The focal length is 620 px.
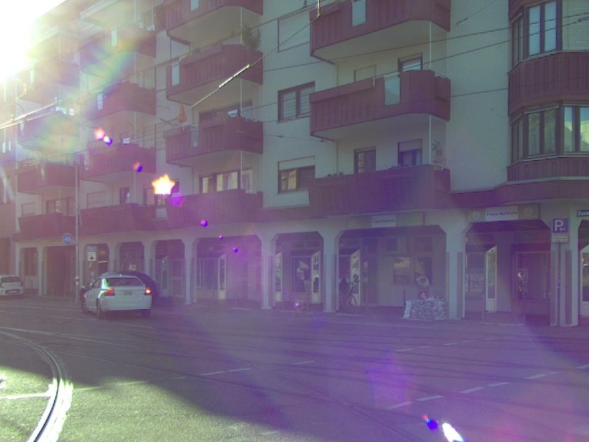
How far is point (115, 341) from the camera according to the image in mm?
13479

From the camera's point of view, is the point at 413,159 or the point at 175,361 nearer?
the point at 175,361

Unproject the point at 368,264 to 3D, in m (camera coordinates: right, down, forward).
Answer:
(3.15, 1.83, 26.81)

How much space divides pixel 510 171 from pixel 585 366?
9863mm

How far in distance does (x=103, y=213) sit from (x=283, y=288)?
32.0ft

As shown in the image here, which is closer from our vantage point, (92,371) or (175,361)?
(92,371)

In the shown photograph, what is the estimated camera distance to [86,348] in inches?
493

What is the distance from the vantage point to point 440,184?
19.3 metres

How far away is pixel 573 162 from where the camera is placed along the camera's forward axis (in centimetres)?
1714

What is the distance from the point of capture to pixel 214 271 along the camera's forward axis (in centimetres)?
3283

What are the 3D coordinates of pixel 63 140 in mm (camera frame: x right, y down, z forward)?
(-13592, -4521, 36281)

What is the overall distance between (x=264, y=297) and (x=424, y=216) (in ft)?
25.6

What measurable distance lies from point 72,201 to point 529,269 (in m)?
24.3

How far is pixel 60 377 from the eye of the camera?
8943mm

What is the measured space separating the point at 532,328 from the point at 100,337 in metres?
11.3

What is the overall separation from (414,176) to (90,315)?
40.3 feet

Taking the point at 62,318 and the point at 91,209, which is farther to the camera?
the point at 91,209

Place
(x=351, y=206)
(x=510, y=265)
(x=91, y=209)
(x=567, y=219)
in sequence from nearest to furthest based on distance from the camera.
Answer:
(x=567, y=219) → (x=351, y=206) → (x=510, y=265) → (x=91, y=209)

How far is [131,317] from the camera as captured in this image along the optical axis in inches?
836

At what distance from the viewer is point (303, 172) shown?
24.6 metres

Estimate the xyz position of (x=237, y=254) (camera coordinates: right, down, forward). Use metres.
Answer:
(-3.04, 1.69, 32.43)

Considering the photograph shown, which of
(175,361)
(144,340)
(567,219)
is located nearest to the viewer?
(175,361)

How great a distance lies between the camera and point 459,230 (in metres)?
19.8
